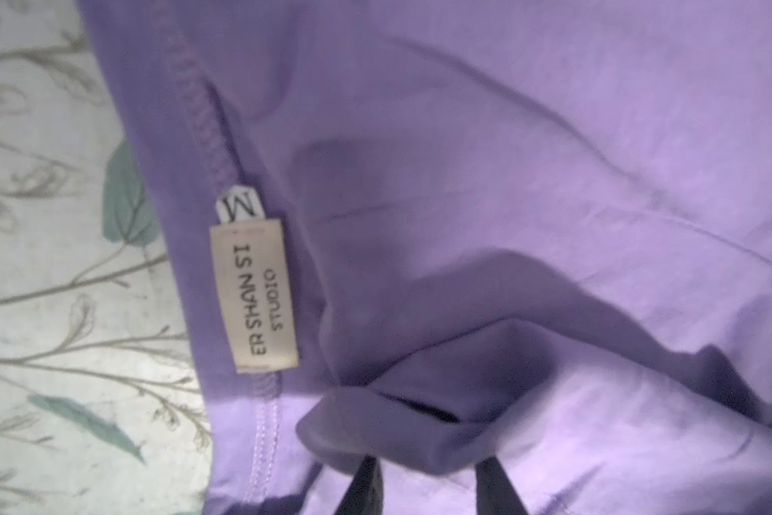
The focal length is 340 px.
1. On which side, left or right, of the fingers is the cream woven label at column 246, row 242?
left
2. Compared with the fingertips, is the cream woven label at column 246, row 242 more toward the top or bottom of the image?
top
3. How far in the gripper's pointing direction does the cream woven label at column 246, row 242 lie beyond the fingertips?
1.8cm
